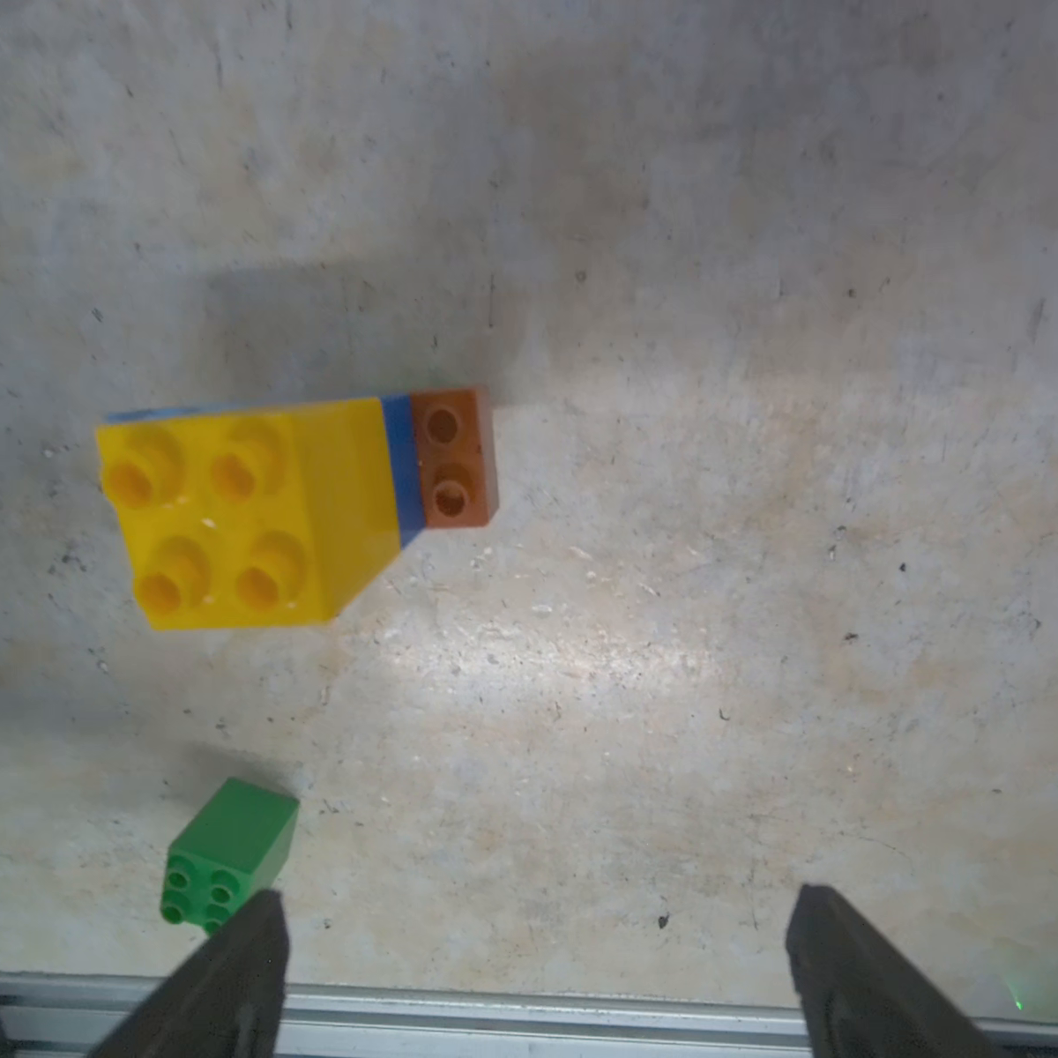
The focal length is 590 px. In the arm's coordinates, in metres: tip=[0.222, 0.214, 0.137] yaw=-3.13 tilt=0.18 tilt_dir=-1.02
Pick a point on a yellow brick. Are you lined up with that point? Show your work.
Yellow brick: at (226, 523)
Where the gripper would land: (586, 598)
Error right in the picture: about -0.053 m
Error up in the picture: about 0.055 m
Picture right, in the arm's axes = (cos(yaw), sin(yaw)) = (cos(-3.13), sin(-3.13)) = (-1.000, -0.012)
Picture up, in the arm's axes = (-sin(yaw), cos(yaw)) = (0.012, -1.000)
Move = error right * picture right + error up * picture up = -0.053 * (-1.000, -0.012) + 0.055 * (0.012, -1.000) = (0.054, -0.054) m
Goal = tip + move = (0.222, 0.214) + (0.054, -0.054) = (0.276, 0.160) m
Distance to move = sqrt(0.054^2 + (-0.054)^2) = 0.076 m
Lined up (within 0.02 m)? 0.076 >= 0.02, so no
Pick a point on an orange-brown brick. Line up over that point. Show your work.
Orange-brown brick: at (455, 459)
Where the gripper would land: (586, 598)
Error right in the picture: about -0.031 m
Error up in the picture: about 0.055 m
Picture right, in the arm's axes = (cos(yaw), sin(yaw)) = (cos(-3.13), sin(-3.13)) = (-1.000, -0.012)
Picture up, in the arm's axes = (-sin(yaw), cos(yaw)) = (0.012, -1.000)
Move = error right * picture right + error up * picture up = -0.031 * (-1.000, -0.012) + 0.055 * (0.012, -1.000) = (0.032, -0.055) m
Goal = tip + move = (0.222, 0.214) + (0.032, -0.055) = (0.254, 0.159) m
Distance to move = sqrt(0.032^2 + (-0.055)^2) = 0.064 m
Lined up to begin with (within 0.02 m)? 0.064 >= 0.02, so no
